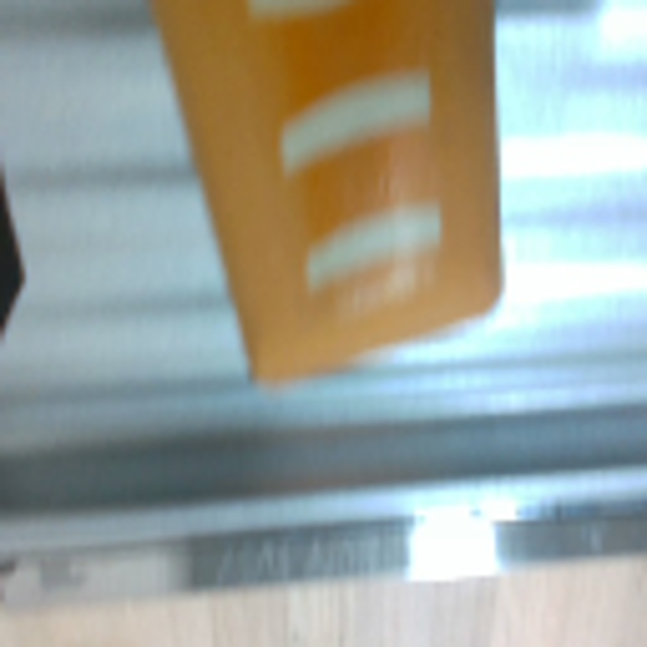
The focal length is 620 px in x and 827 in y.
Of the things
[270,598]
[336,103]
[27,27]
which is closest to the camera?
[336,103]

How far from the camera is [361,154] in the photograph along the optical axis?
0.095 metres

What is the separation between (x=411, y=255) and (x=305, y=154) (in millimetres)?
21

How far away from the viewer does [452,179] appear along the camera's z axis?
99mm

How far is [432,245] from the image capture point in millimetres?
100

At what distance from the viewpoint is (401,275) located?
0.101m

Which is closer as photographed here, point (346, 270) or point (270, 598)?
point (346, 270)

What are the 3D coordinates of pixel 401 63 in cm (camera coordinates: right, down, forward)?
(1.1, -2.8, 9.2)

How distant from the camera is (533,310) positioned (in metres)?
0.153

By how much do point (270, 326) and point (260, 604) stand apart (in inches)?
8.45

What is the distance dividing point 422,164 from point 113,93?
73 millimetres

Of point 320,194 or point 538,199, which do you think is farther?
point 538,199

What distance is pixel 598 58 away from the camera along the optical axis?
5.24 inches

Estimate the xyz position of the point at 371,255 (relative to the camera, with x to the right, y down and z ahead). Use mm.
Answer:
(8, -8, 100)

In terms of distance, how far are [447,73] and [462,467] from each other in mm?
143

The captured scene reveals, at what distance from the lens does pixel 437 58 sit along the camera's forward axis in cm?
9.3

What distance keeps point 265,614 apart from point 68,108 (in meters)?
0.214

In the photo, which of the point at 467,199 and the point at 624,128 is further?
the point at 624,128

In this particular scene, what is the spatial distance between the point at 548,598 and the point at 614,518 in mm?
81

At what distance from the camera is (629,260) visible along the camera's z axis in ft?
0.492

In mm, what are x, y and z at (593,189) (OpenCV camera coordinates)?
(61, -23, 143)

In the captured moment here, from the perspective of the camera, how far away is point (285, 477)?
213 mm

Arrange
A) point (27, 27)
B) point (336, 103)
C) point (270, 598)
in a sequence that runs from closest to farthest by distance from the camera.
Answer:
point (336, 103) < point (27, 27) < point (270, 598)
